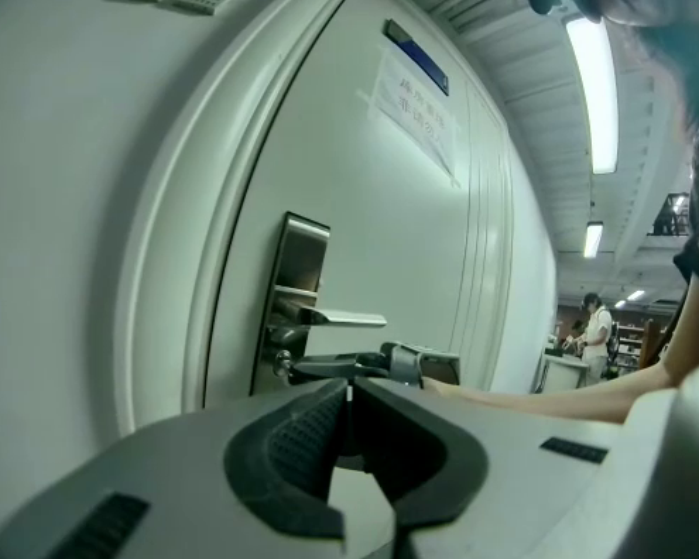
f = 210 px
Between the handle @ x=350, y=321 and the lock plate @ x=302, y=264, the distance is 97 millimetres.
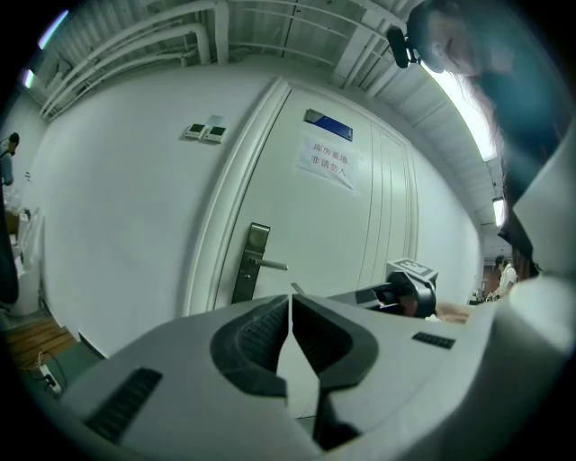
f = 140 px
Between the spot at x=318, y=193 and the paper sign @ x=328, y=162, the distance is 167 millimetres.
